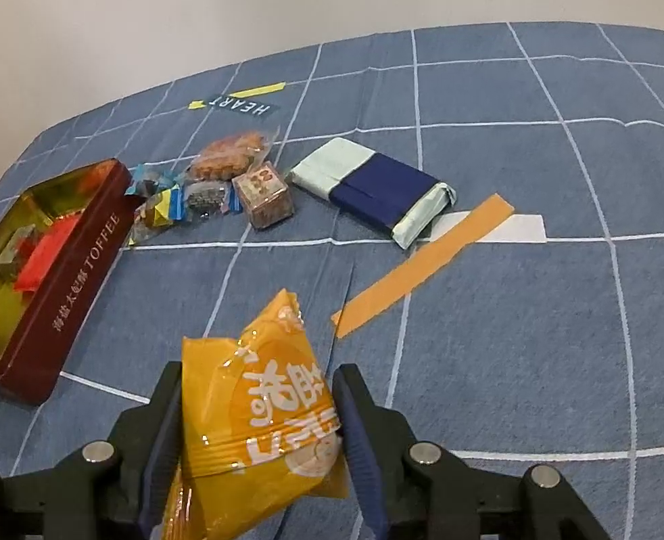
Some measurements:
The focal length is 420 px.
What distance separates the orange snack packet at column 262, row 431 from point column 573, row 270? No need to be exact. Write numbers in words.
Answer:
twenty centimetres
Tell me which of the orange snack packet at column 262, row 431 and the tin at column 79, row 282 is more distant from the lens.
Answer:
the tin
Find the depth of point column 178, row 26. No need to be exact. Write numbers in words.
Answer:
fifty-one centimetres
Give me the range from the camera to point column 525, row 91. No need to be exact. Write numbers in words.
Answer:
thirty-three centimetres
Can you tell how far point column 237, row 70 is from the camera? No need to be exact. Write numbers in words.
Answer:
fifty-three centimetres
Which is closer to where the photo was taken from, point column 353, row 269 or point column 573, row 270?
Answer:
point column 573, row 270
